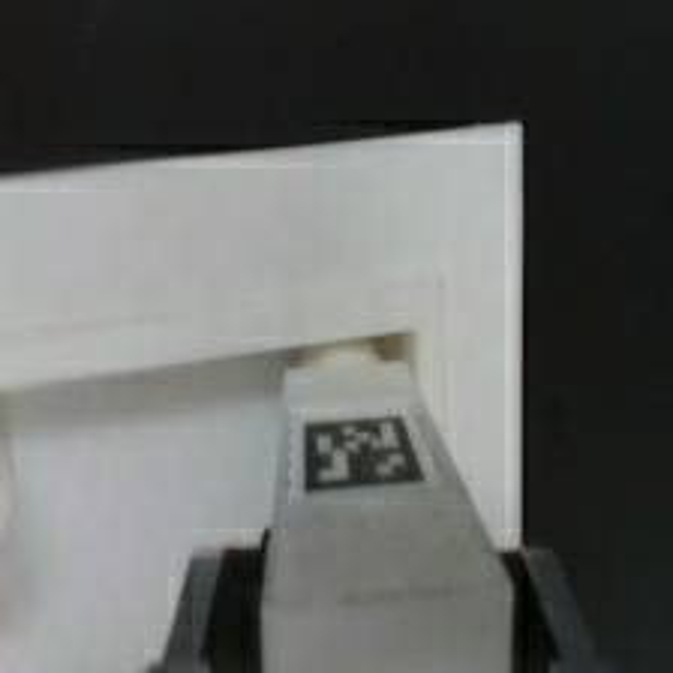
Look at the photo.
Q: Quick one: depth of the spot at (247,265)? Tell me briefly.
A: About 11.6cm from the camera.
Q: How far away from the viewer does the spot at (533,223) sit? Tell me briefly.
A: 14.9cm.
Q: What's the camera depth reading for the spot at (325,623)? Answer in a sentence.
A: It's 6.1cm away.
Q: Quick one: depth of the spot at (67,608)? Tell me briefly.
A: About 15.1cm.
Q: What's the range from the camera to the spot at (91,34)? Tell me briefly.
A: Estimated at 13.3cm.
Q: Looking at this photo, what's the depth of the spot at (470,64)? Tell me briefly.
A: Maybe 14.2cm.
